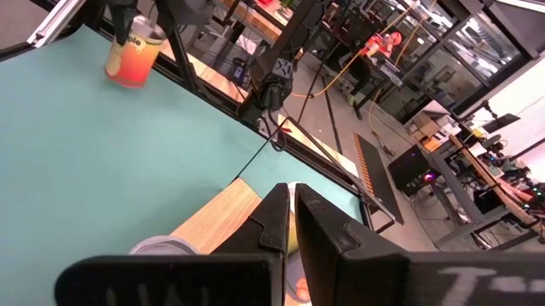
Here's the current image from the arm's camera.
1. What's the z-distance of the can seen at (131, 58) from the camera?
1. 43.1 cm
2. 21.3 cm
1
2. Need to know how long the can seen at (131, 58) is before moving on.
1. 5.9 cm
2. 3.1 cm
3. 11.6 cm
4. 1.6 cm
3
